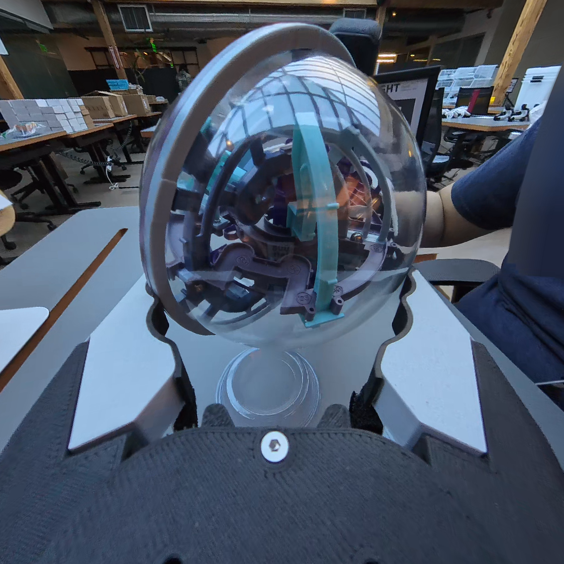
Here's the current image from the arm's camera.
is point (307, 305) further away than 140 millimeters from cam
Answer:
No.
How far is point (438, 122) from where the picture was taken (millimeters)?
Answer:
About 1913 millimeters.
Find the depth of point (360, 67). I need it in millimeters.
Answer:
About 207 millimeters.
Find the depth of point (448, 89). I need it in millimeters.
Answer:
About 4336 millimeters.
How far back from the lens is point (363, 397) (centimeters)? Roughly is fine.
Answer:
About 9 centimeters.
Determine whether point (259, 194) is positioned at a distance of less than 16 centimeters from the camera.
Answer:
Yes.
